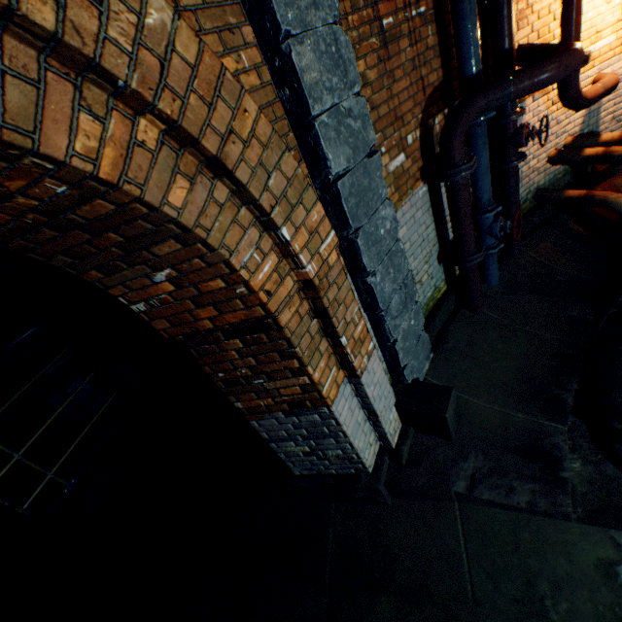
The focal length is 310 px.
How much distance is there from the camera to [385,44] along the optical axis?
2605 millimetres

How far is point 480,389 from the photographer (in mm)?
3418

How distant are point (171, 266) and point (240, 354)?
32.2 inches

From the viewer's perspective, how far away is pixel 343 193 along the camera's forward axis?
6.93 ft

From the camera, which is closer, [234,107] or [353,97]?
[234,107]

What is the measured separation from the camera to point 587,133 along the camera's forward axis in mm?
4598

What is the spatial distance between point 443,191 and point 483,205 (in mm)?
501

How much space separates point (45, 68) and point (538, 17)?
16.7ft

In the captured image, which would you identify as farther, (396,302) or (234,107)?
(396,302)

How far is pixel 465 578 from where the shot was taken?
2.53 metres

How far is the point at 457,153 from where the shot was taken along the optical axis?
2.95 m

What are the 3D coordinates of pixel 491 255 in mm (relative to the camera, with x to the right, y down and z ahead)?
(2328, -722, 4016)

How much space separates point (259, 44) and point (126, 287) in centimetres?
156

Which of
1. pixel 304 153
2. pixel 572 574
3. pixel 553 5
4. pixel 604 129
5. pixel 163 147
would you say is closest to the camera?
pixel 163 147

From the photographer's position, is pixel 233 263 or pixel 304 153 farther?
pixel 304 153

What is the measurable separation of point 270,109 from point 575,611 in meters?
3.92

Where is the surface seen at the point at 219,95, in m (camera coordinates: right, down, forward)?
(-0.40, -0.94, 1.35)

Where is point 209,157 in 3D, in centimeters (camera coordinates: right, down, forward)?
(-45, -68, 138)

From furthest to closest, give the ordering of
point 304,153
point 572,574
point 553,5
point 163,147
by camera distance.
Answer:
1. point 553,5
2. point 572,574
3. point 304,153
4. point 163,147

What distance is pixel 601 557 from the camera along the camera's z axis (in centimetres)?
231

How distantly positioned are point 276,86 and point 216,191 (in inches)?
33.4

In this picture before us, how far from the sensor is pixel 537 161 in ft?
14.7

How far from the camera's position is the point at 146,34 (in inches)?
43.1
